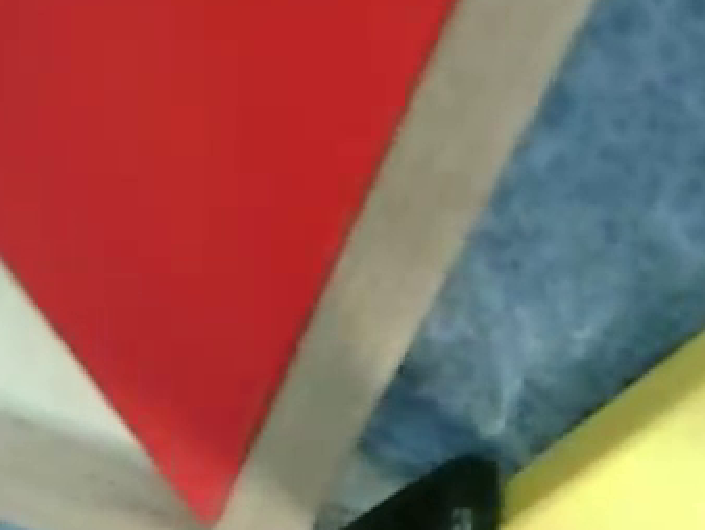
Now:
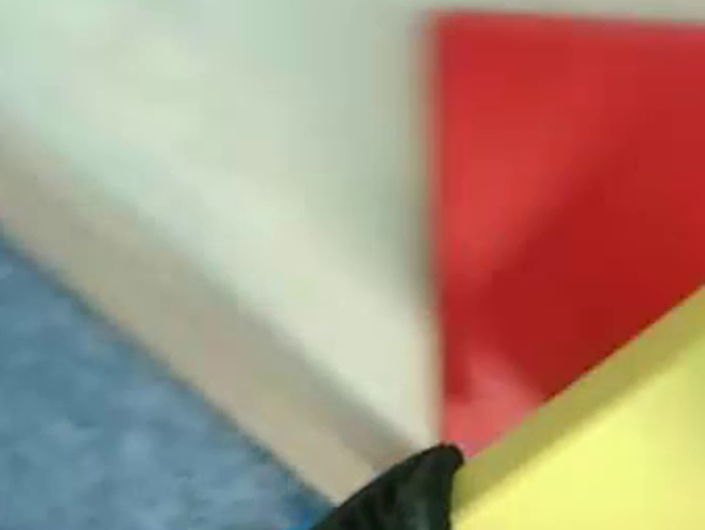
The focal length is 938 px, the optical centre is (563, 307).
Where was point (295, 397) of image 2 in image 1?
out of view
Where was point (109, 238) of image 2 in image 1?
out of view
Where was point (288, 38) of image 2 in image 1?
out of view
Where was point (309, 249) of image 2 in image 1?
out of view
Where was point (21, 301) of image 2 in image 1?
out of view
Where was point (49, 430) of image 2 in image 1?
out of view
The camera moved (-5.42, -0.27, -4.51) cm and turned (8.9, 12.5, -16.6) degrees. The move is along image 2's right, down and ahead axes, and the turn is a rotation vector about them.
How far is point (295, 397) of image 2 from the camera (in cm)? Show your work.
In image 1: out of view, so can't triangulate
Depth by eye ≈ 13.4 cm
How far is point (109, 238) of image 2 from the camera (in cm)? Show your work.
In image 1: out of view, so can't triangulate
Depth by eye ≈ 12.6 cm
